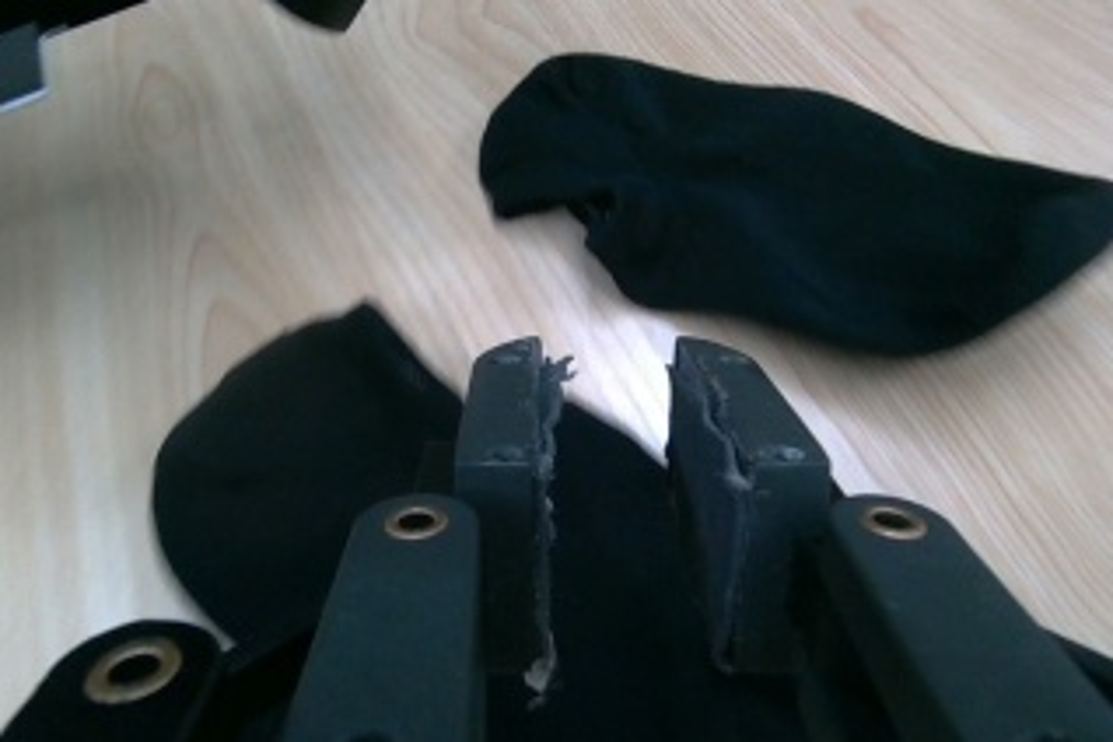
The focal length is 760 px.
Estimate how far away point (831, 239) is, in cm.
19.1
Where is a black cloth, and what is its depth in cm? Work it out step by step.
Location: (775, 211)
Endpoints: (485, 147), (1077, 271)
Span in the image = √((1077 - 485)² + (271 - 147)²) = 605 px
Actual span ≈ 15.8 cm
Depth = focal length · actual span / span in the image = 760 · 15.8 / 605 = 19.8 cm
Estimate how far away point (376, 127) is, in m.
0.249
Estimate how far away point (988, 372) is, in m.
0.177
